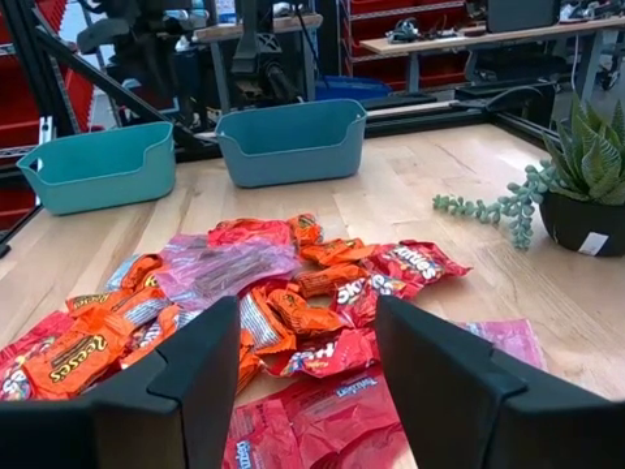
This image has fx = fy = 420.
the pink wrapper at column 208, row 272 depth estimate: 14 in
shift to point the gripper at the orange wrapper at column 313, row 321: Right by 1 in and down by 4 in
the small green potted plant at column 604, row 189 offset left or right of the gripper: Right by 9 in
